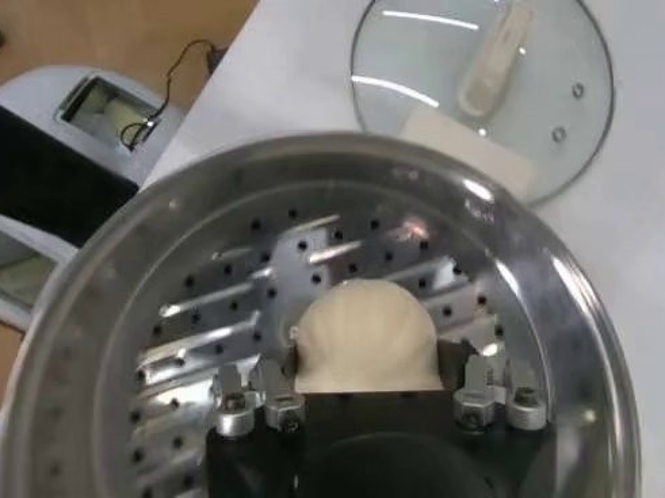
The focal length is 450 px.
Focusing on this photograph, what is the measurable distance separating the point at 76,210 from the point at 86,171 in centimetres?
7.7

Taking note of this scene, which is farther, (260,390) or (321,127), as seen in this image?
(321,127)

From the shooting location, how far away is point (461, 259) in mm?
283

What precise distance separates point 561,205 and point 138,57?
1.203 m

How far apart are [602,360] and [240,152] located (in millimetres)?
211

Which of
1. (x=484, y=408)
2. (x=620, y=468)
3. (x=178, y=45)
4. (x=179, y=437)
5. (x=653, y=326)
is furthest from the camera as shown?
(x=178, y=45)

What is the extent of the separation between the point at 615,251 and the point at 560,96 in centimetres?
17.4

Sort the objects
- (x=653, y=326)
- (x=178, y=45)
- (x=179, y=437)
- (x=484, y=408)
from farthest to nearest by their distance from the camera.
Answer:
(x=178, y=45)
(x=653, y=326)
(x=179, y=437)
(x=484, y=408)

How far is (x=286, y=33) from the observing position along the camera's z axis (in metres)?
0.463

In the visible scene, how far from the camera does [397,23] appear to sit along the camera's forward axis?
0.459m

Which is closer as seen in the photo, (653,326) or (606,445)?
(606,445)

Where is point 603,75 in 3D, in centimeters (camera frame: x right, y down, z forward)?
(29.5, -18.9, 46.9)

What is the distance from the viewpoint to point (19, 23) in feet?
4.131

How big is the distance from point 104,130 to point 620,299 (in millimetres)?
1076

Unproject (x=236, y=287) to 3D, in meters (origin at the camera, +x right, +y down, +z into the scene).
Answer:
(-0.061, 0.025, 0.289)

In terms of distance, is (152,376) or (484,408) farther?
(152,376)

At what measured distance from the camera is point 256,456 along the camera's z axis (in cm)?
13.2

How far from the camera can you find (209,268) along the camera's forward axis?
288 mm

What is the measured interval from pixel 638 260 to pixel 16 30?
1.548m

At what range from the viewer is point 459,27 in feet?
1.502

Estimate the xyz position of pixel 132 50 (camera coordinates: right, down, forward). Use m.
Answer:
(-0.547, -0.542, 1.252)

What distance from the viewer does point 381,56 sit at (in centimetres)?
46.0

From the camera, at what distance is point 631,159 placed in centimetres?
46.1
